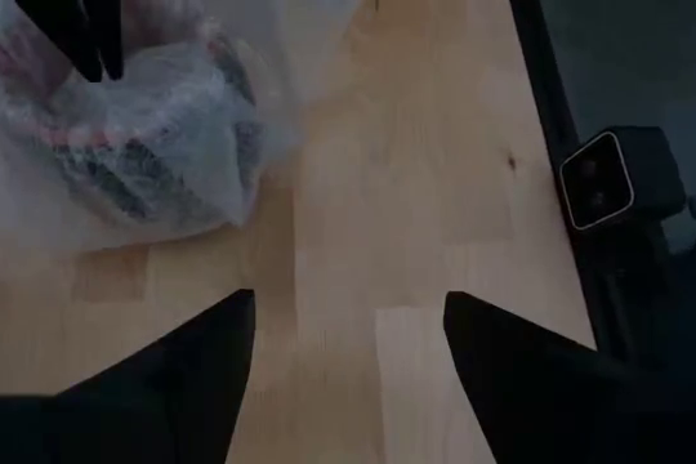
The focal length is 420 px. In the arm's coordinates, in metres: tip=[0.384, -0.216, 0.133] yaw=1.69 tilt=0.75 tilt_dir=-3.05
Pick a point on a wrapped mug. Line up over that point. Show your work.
Wrapped mug: at (126, 129)
Going straight down, the gripper lands at: (324, 362)
Error right in the picture ≈ -0.076 m
Error up in the picture ≈ 0.070 m
Picture right, in the arm's axes = (cos(yaw), sin(yaw)) = (cos(1.69), sin(1.69)) = (-0.119, 0.993)
Picture up, in the arm's axes = (-sin(yaw), cos(yaw)) = (-0.993, -0.119)
Move = error right × picture right + error up × picture up = -0.076 × (-0.119, 0.993) + 0.070 × (-0.993, -0.119) = (-0.060, -0.084) m
Goal = tip + move = (0.384, -0.216) + (-0.060, -0.084) = (0.324, -0.300) m
Distance to move = √((-0.060)² + (-0.084)²) = 0.103 m
Lined up already (within 0.02 m)? 0.103 ≥ 0.02, so no
